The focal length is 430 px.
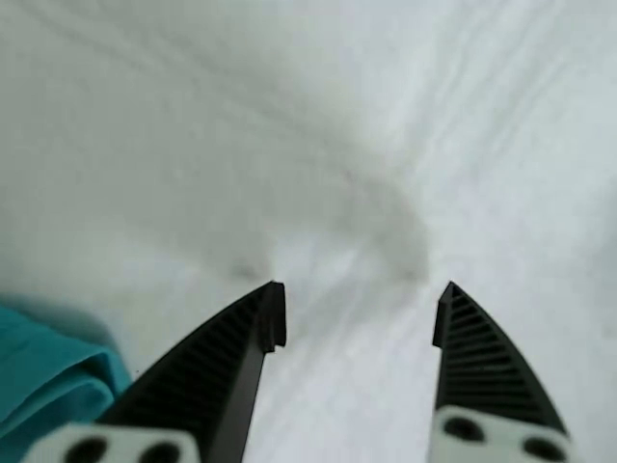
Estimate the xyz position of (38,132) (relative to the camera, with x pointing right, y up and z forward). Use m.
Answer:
(-0.074, 0.027, 0.119)

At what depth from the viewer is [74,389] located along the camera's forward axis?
0.132 metres

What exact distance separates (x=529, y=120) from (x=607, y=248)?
1.88 inches

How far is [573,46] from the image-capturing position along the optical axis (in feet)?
0.383

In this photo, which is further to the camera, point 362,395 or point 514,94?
point 362,395

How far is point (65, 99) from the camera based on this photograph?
0.118 meters

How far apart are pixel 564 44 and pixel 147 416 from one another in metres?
0.135

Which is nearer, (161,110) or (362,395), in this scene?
(161,110)

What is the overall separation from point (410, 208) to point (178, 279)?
72 millimetres

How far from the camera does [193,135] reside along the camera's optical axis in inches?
4.76

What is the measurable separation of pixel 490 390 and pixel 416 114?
0.239 feet

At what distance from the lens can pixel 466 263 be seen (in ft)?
0.436

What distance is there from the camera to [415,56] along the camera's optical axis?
4.60 inches

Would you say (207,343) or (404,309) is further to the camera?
(404,309)

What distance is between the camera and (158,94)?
11.8 centimetres

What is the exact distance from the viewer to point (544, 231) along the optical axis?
13.1cm

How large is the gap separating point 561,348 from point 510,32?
98 mm

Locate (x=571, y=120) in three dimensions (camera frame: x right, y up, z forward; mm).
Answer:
(73, 31, 122)

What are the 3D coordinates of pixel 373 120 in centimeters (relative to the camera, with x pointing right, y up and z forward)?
(1.8, 3.1, 12.1)

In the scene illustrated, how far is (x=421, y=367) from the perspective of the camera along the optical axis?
142 millimetres
